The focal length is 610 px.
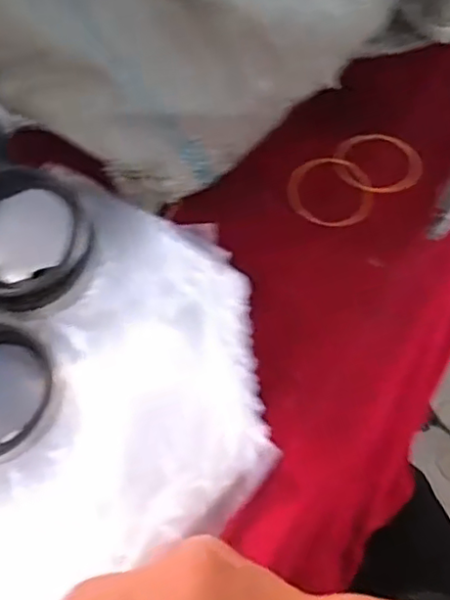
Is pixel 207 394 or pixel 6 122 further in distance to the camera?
pixel 6 122

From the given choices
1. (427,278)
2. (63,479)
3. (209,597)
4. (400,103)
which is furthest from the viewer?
(400,103)

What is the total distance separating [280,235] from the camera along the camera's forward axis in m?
0.366

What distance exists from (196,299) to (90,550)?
0.131 m

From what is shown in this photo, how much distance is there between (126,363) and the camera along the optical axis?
1.089ft

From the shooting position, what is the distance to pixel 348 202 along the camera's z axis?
37.1cm

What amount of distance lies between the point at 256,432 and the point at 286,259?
0.332 feet

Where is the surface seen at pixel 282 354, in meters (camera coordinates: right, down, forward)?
(0.031, 0.029, 0.329)

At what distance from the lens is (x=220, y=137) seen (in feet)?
1.127

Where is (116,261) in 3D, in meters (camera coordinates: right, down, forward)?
(-0.062, -0.023, 0.361)

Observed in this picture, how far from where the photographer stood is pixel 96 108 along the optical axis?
12.78 inches

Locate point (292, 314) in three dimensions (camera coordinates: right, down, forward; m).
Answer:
(0.037, 0.008, 0.339)

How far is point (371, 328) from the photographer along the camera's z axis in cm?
34.0

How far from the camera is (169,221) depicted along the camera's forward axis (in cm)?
37.2

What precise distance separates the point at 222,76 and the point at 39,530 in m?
0.238

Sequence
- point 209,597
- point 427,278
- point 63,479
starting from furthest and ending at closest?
point 427,278 > point 63,479 > point 209,597

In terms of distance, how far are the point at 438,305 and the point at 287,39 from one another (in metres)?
0.175

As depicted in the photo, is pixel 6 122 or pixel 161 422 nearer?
pixel 161 422

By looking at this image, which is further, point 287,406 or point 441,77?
point 441,77

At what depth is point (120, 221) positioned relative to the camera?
1.225 ft

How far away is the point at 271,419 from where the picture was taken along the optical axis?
315 mm

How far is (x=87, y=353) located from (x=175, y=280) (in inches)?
2.41

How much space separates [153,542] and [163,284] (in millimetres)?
131
